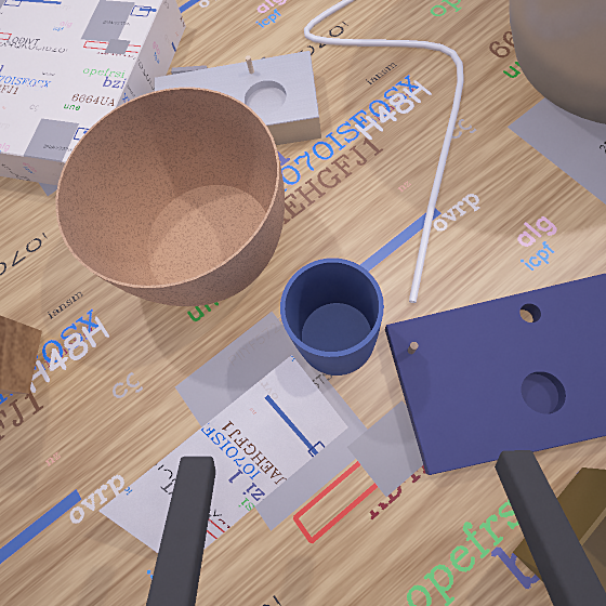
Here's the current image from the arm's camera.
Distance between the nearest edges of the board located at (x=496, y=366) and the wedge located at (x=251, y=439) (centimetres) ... 3.8
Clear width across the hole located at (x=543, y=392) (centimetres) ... 2.4
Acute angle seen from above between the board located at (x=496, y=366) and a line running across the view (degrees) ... 12
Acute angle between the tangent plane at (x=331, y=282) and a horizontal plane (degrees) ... 89
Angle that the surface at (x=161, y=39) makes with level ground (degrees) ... 90
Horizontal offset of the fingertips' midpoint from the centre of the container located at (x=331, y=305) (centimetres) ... 7.3
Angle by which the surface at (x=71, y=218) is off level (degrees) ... 88
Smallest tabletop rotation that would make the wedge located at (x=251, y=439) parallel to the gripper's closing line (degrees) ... 37
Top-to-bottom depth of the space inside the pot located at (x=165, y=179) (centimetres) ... 7.6
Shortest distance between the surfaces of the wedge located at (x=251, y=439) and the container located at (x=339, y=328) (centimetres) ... 0.5
